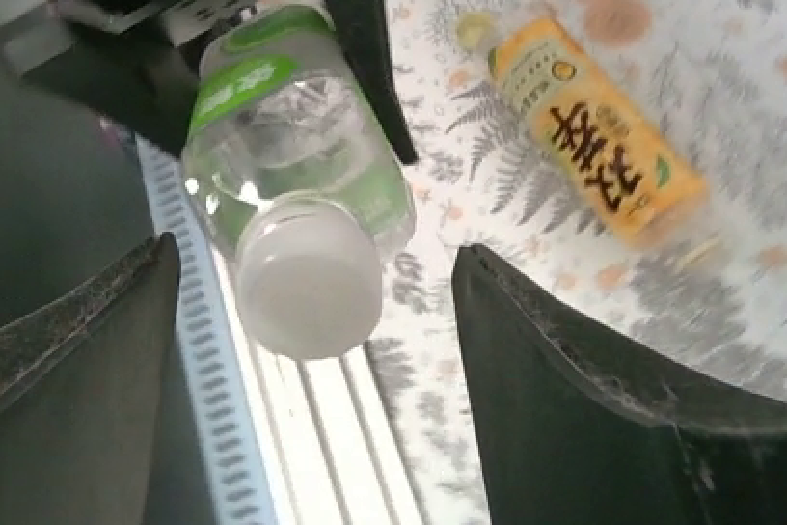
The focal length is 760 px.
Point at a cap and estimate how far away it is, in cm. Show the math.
Location: (309, 302)
Opposite edges: (307, 199), (307, 359)
Size in pixels = 359 − 199 = 160 px
Physical size ≈ 3.6 cm
Depth = focal length × physical size ÷ size in pixels = 760 × 3.6 ÷ 160 = 17.1 cm
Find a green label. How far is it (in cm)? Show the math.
Location: (240, 83)
Opposite edges: (196, 107), (288, 58)
Size in pixels = √((288 − 196)² + (107 − 58)²) = 104 px
Physical size ≈ 3.1 cm
Depth = focal length × physical size ÷ size in pixels = 760 × 3.1 ÷ 104 = 22.7 cm
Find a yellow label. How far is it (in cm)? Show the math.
Location: (631, 176)
Opposite edges: (559, 163), (628, 98)
Size in pixels = √((628 − 559)² + (163 − 98)²) = 95 px
Physical size ≈ 5.8 cm
Depth = focal length × physical size ÷ size in pixels = 760 × 5.8 ÷ 95 = 46.4 cm
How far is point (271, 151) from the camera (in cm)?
20.1
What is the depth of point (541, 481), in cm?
9.0
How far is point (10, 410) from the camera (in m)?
0.071
